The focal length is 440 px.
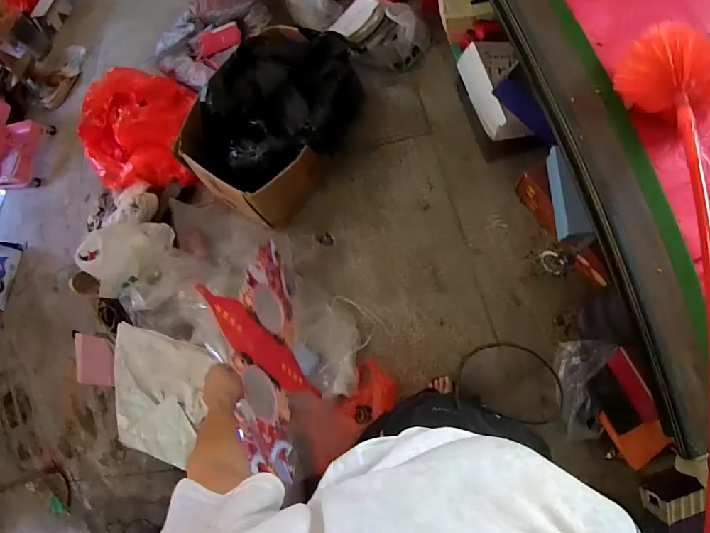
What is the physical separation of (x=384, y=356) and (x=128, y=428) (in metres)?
0.976

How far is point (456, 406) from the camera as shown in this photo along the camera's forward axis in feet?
1.685

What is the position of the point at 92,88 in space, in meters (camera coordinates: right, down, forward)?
(-1.354, -0.810, 1.731)

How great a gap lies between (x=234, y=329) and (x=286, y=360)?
0.156 meters

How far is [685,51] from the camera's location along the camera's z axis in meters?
0.493

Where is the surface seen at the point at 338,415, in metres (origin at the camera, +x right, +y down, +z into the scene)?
(-0.063, 0.412, 1.183)

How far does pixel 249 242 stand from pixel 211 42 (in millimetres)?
889

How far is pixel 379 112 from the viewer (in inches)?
62.54

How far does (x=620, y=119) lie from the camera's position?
588mm

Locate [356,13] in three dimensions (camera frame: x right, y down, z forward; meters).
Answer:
(-0.054, -0.979, 1.526)

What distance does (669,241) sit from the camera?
0.537 meters

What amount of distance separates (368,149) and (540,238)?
0.702 metres

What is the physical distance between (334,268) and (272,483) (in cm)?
121.9

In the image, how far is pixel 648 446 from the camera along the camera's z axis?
1031 mm

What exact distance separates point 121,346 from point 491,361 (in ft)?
4.040

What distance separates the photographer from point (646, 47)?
1.774 feet

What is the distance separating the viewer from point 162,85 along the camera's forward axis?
1.713m

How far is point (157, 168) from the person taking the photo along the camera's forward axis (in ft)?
5.168
